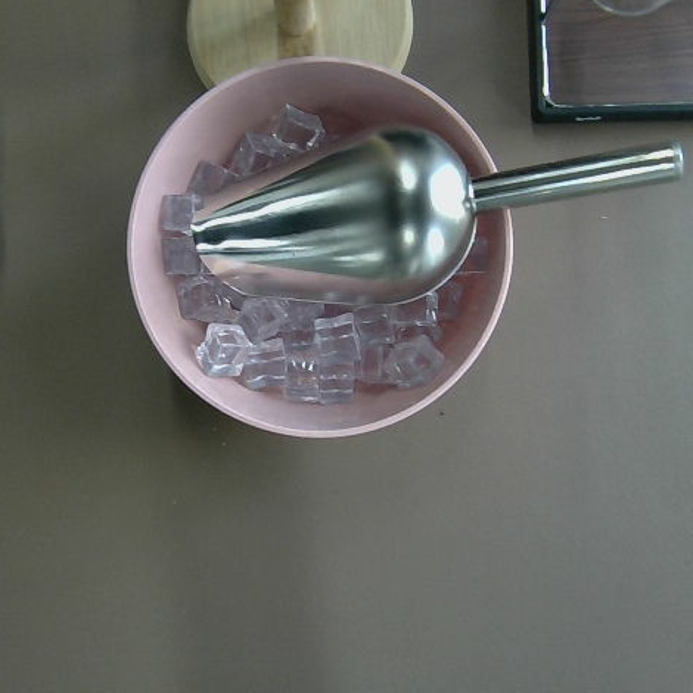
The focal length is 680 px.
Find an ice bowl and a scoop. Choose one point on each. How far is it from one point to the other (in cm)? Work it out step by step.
Ice bowl: pixel (356, 95), depth ~ 37.8 cm
Scoop: pixel (366, 220), depth ~ 34.0 cm
Offset in the image plane ~ 7.6 cm
Depth offset = 37.8 - 34.0 = 3.8 cm
Straight-line distance = sqrt(offset in the image plane**2 + depth offset**2) = sqrt(7.6**2 + 3.8**2) = 8.5 cm
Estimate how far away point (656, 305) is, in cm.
43.6
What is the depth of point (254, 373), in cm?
39.1
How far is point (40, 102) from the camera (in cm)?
46.6
